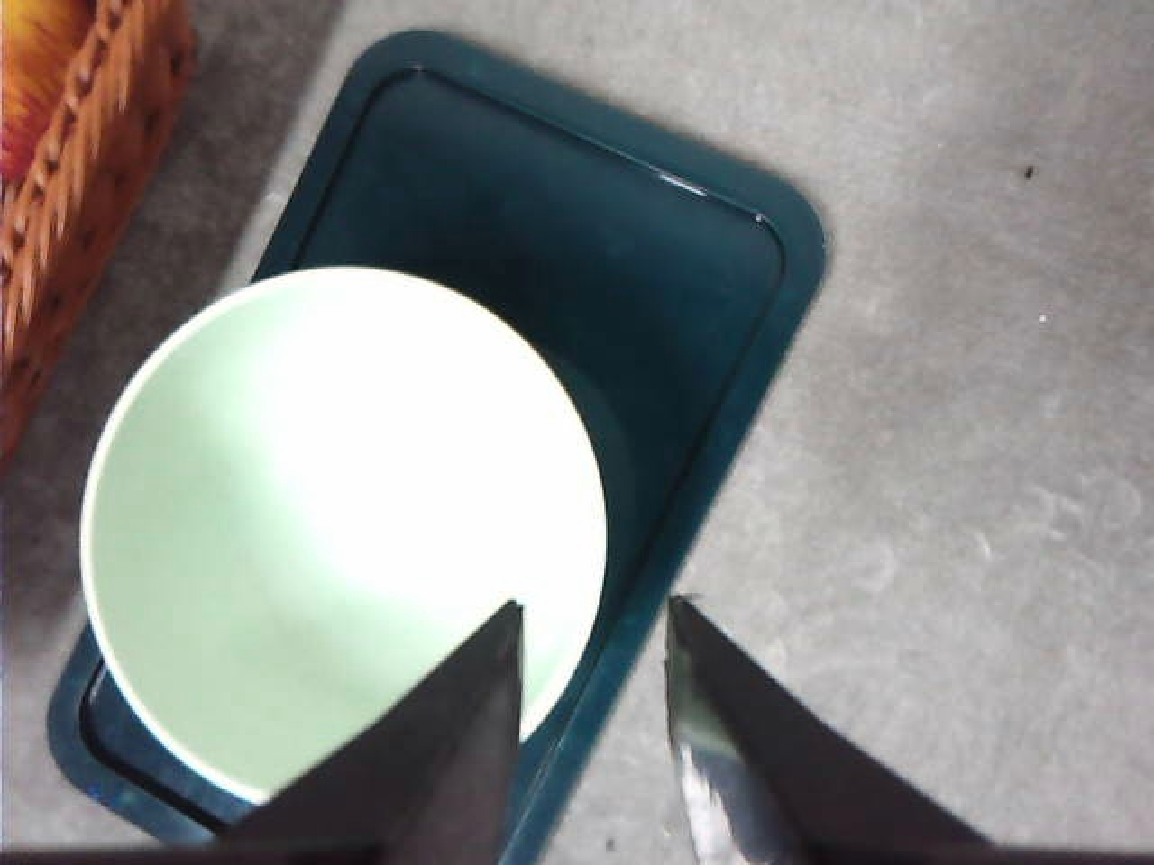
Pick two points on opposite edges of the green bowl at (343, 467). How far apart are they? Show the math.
True size ≈ 12.9 cm
Opposite edges: (84, 584), (593, 459)
Size in pixels = √((593 - 84)² + (584 - 459)²) = 524 px
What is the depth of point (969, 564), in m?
0.240
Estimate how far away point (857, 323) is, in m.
0.246
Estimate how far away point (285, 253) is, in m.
0.260
